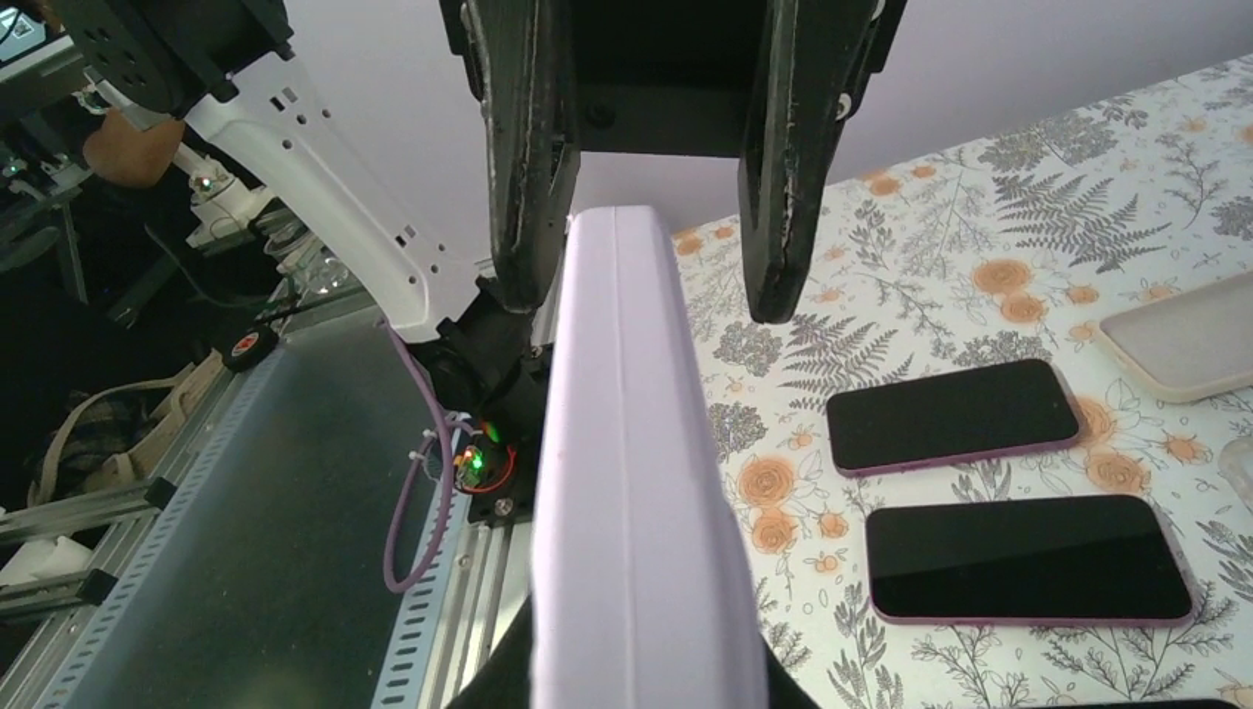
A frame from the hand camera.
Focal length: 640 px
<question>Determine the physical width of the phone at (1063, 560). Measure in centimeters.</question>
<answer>7.0</answer>
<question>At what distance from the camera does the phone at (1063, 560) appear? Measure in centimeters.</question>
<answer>33.5</answer>
